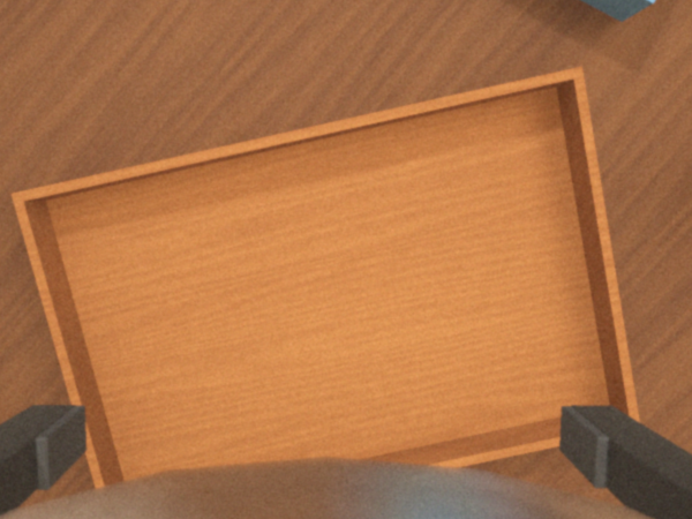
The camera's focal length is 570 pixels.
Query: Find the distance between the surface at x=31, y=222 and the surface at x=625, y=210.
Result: 248mm
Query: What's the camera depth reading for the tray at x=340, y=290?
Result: 248mm
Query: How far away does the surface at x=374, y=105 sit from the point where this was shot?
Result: 242mm
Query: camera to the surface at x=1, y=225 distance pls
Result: 245mm
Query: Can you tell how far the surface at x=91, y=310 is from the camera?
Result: 247mm
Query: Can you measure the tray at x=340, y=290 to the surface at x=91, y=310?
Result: 109mm
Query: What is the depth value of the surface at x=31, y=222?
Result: 226mm
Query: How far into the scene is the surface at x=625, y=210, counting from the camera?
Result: 250mm
